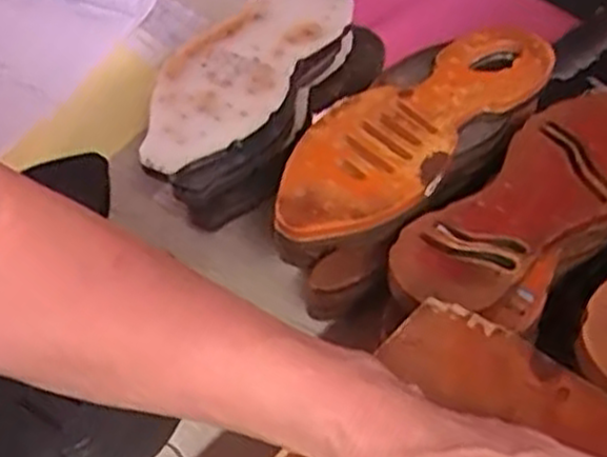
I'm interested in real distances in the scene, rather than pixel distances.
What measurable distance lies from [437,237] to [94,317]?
26.6 cm

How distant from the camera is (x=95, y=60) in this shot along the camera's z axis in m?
0.879

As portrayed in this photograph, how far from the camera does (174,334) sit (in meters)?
0.354

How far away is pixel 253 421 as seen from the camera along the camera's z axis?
13.99 inches

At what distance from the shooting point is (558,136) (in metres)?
0.628

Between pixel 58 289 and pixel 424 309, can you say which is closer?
pixel 58 289

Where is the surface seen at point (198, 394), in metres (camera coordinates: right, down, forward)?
(-0.044, 0.070, 0.354)

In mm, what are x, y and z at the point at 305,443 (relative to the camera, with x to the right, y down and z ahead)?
(1, 91, 348)

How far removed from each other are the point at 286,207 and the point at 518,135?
19.7 centimetres

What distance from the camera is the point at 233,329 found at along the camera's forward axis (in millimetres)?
358

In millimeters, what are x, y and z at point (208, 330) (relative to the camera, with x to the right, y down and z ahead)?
(-40, 43, 355)

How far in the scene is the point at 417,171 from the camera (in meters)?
0.600

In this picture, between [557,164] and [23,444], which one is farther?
[557,164]

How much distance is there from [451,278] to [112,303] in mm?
263

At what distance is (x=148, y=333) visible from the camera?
35.5cm

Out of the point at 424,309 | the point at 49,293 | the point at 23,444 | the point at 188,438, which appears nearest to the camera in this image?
the point at 49,293

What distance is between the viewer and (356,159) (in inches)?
23.78

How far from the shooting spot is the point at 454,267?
547mm

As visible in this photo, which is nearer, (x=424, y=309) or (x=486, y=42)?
(x=424, y=309)

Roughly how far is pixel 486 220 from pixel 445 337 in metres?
0.165

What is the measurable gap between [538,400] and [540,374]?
0.044ft

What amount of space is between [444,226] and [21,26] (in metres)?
0.581

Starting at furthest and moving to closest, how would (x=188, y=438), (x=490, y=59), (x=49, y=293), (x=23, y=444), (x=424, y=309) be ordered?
(x=490, y=59)
(x=188, y=438)
(x=23, y=444)
(x=424, y=309)
(x=49, y=293)
